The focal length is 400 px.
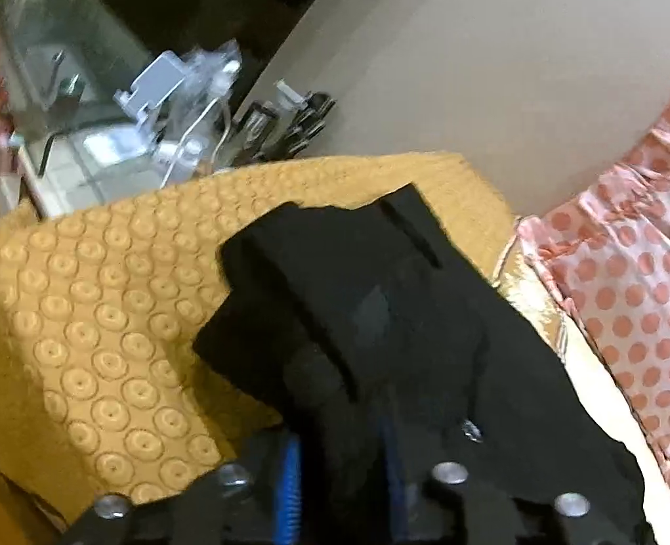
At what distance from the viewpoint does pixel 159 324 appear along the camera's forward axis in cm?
12.7

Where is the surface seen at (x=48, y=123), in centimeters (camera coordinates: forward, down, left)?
(54.2, -26.9, 50.1)

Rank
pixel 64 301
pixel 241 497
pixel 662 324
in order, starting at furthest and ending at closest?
pixel 662 324, pixel 64 301, pixel 241 497

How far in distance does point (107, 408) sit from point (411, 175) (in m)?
0.32

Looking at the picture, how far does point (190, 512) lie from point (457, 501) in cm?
5.1

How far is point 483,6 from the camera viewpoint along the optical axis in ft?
1.65

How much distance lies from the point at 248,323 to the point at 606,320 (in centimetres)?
47.8

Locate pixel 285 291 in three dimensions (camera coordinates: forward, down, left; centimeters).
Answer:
(12.4, 0.6, 1.5)

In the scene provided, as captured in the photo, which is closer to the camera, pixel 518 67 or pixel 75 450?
pixel 75 450

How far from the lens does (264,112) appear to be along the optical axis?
2.052 feet

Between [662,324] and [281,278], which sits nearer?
[281,278]

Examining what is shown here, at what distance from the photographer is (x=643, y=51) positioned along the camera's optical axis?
0.40m

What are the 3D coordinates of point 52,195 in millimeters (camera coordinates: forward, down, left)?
(526, -131, 453)

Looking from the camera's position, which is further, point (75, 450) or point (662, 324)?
point (662, 324)

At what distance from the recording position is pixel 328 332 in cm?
11.7

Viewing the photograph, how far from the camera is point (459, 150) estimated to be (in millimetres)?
600

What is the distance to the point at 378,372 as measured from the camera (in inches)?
4.81

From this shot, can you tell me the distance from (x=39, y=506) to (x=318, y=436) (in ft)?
0.27

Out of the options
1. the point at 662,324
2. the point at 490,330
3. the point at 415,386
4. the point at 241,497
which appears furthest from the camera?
the point at 662,324

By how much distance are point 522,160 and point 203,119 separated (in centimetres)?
47.7

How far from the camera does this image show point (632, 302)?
1.317 ft

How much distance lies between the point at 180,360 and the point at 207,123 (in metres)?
0.51

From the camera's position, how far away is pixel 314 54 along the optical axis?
26.30 inches
